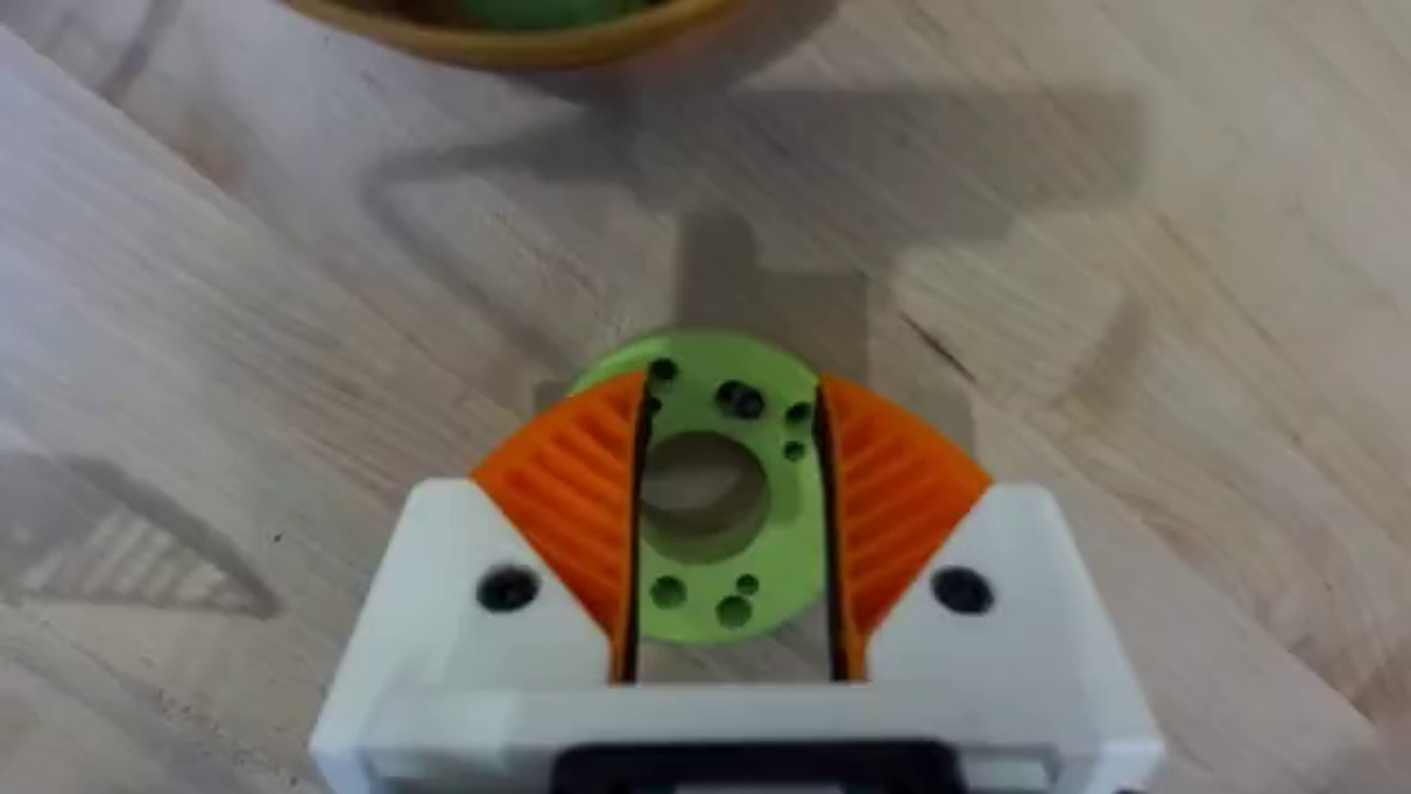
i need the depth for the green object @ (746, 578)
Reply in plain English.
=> The camera is 227 mm from the green object @ (746, 578).
